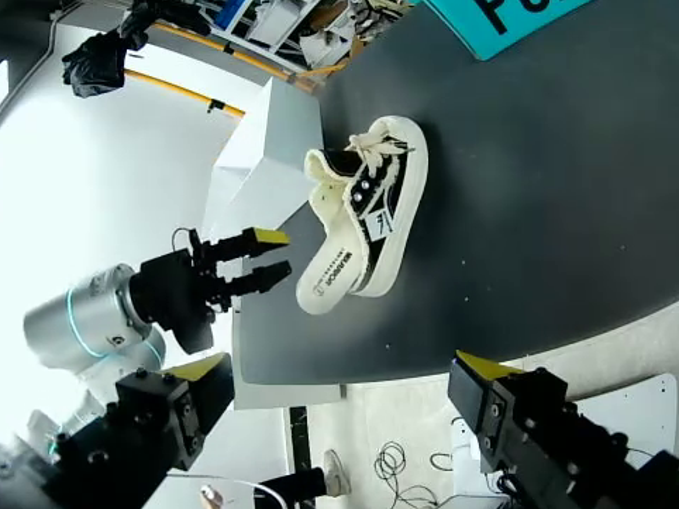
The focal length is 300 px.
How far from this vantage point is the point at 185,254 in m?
0.302

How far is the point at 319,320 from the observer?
0.493 meters

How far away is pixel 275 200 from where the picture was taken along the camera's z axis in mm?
595

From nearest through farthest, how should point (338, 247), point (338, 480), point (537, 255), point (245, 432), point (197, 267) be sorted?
point (537, 255), point (197, 267), point (338, 247), point (338, 480), point (245, 432)

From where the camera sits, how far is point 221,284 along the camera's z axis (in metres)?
0.326

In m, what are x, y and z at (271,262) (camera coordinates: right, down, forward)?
(-0.160, 0.020, 0.685)

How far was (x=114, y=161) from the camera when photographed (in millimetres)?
1298

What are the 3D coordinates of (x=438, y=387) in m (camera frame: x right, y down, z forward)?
(0.383, 0.514, 1.027)

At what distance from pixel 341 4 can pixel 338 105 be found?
207.2 cm

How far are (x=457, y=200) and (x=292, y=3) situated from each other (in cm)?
225.6

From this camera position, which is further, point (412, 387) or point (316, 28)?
point (316, 28)

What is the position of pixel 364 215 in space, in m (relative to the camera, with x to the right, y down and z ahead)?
(0.028, -0.045, 0.338)

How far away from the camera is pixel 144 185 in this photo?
140.7cm

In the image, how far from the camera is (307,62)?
7.303ft

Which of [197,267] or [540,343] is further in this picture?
[197,267]

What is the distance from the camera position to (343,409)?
1.396 metres

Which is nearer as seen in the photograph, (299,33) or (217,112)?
(217,112)

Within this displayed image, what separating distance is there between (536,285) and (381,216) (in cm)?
19.0

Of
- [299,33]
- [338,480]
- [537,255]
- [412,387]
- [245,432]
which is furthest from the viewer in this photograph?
[299,33]

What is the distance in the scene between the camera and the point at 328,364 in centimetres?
45.2

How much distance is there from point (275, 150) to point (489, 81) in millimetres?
371

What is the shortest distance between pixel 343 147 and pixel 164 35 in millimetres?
2153

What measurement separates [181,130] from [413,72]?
171.6cm
